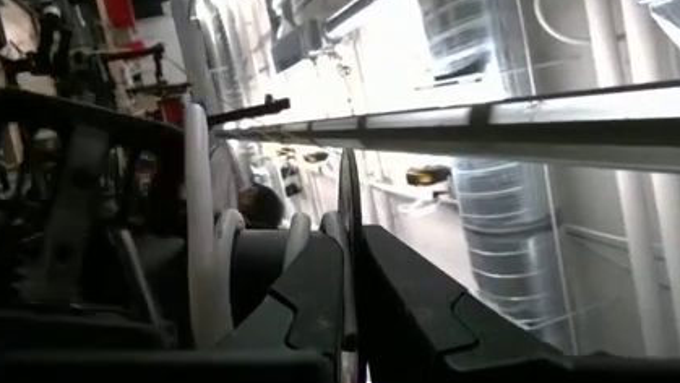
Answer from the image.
[INFO] pixel x=328, y=339 vs pixel x=471, y=245 nearer: pixel x=328, y=339
[INFO] range pixel x=229, y=59 to pixel x=471, y=245 (feet): 11
[INFO] closer: pixel x=581, y=44 or pixel x=99, y=129: pixel x=99, y=129
[INFO] farthest of pixel x=229, y=59 and pixel x=534, y=138: pixel x=229, y=59
[INFO] depth to pixel x=544, y=120 (feet): 5
[INFO] pixel x=534, y=138 / pixel x=328, y=339 distance (feet): 6
[INFO] distance pixel x=544, y=120 to pixel x=99, y=129 (feet): 5
